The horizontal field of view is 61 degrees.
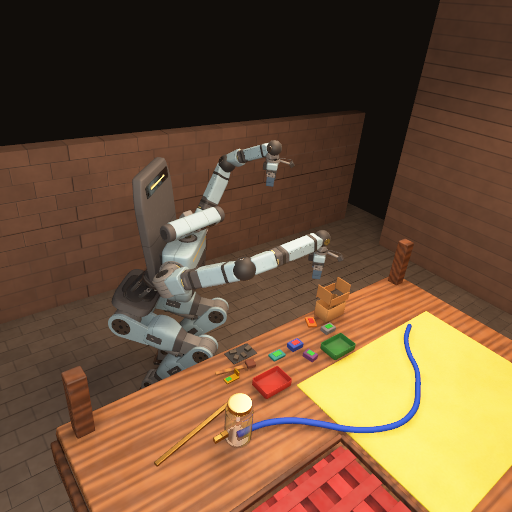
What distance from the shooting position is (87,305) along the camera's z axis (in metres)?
3.309

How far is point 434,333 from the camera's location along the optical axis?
2.182 meters

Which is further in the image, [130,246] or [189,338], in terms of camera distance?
[130,246]

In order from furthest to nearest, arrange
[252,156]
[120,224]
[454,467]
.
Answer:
[120,224]
[252,156]
[454,467]

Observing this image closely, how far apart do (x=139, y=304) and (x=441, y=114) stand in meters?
2.957

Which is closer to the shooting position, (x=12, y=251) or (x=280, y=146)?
(x=280, y=146)

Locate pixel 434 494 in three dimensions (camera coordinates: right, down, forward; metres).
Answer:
(0.594, 0.794, 1.446)

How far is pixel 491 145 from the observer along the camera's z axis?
134.64 inches

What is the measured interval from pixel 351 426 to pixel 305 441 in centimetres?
18.9

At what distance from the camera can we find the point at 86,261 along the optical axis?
3251 millimetres

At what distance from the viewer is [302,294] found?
3660 mm

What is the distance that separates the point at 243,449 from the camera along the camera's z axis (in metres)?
1.544

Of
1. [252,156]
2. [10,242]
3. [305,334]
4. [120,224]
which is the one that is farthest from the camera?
[120,224]

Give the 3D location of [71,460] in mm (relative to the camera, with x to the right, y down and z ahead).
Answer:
(-619, 686, 1458)

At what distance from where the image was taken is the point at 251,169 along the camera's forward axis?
3.846 m

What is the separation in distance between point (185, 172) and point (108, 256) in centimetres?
88.6

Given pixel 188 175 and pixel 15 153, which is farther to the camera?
pixel 188 175

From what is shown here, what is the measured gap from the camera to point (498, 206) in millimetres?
3497

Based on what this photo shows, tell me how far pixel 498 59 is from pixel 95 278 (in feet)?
11.341

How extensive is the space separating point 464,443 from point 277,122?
291.6 cm

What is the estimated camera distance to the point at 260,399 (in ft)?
5.721

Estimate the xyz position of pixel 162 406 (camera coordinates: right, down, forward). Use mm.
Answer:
(-361, 581, 1677)

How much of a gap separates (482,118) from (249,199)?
6.597 ft
